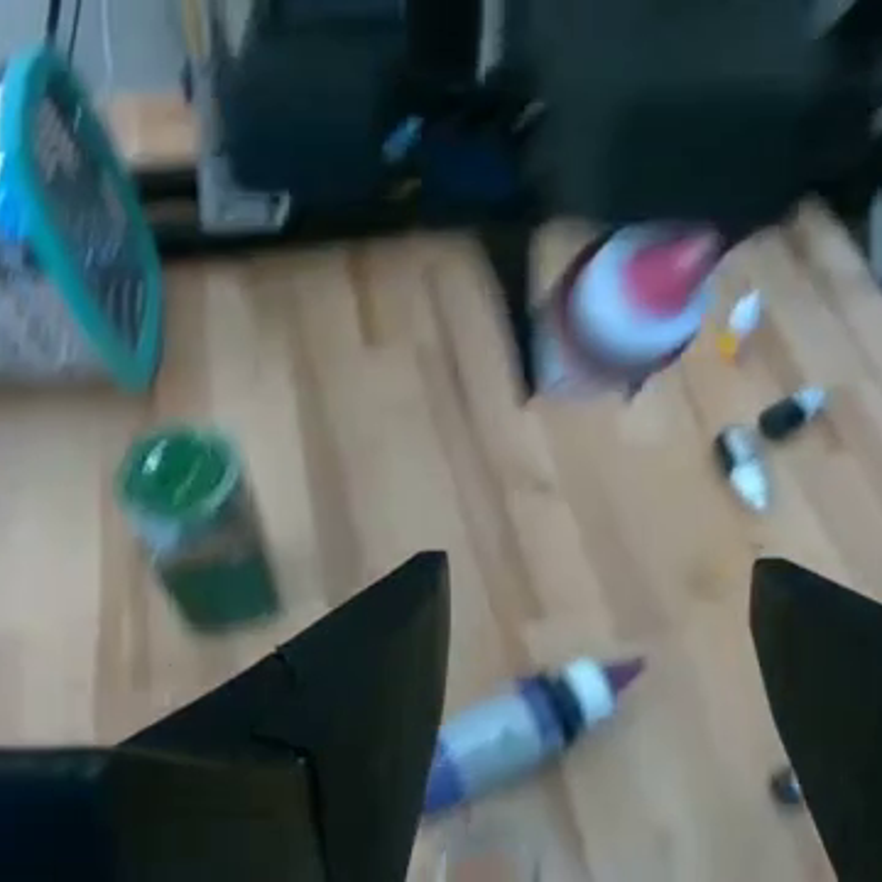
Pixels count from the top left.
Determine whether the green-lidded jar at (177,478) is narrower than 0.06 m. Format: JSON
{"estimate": true}
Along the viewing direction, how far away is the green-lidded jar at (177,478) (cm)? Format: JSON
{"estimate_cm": 28.9}
